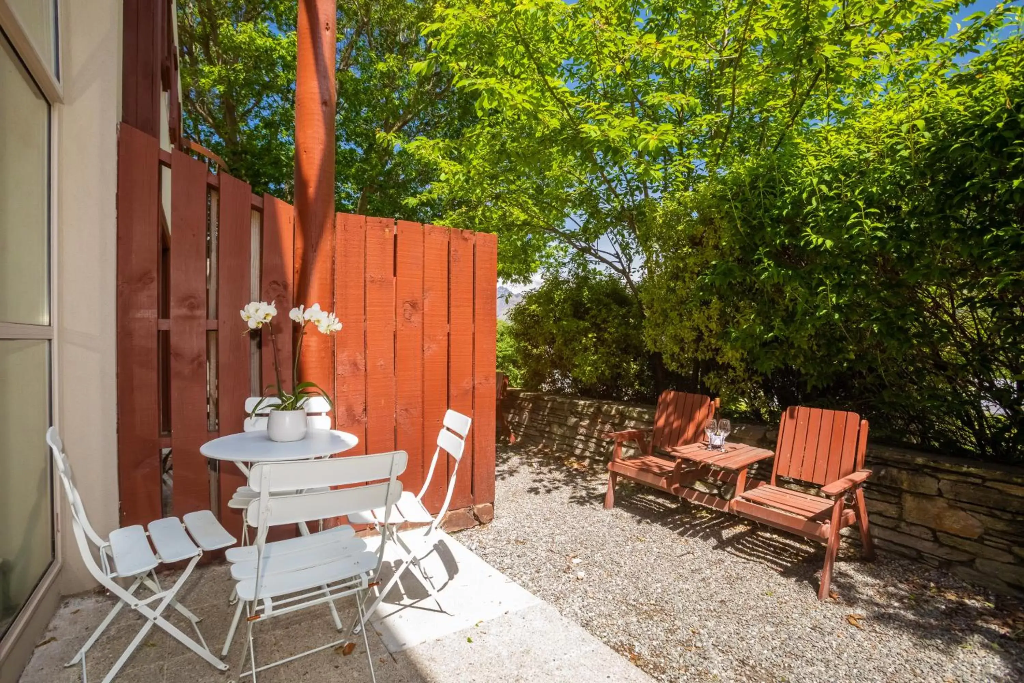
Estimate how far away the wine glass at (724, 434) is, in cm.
380.3
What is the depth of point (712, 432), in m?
3.85
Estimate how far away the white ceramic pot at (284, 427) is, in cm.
261.1
